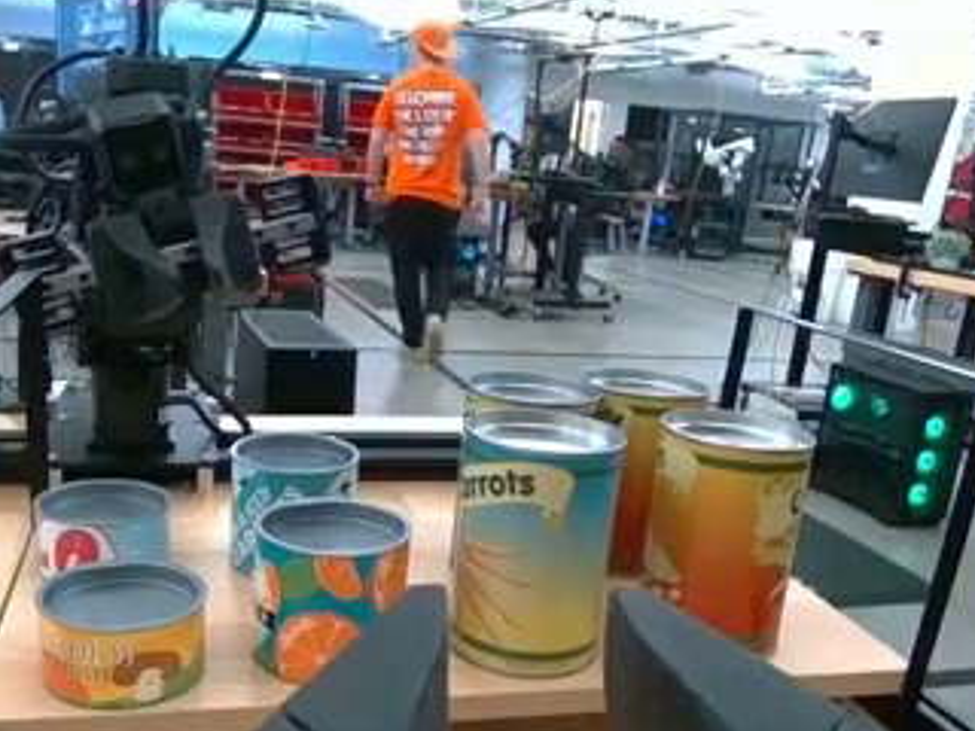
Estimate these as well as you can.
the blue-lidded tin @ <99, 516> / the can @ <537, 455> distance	22.1 centimeters.
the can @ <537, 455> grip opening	6.2 centimeters.
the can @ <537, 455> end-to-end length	11.1 centimeters.
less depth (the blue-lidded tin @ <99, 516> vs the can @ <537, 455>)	The can.
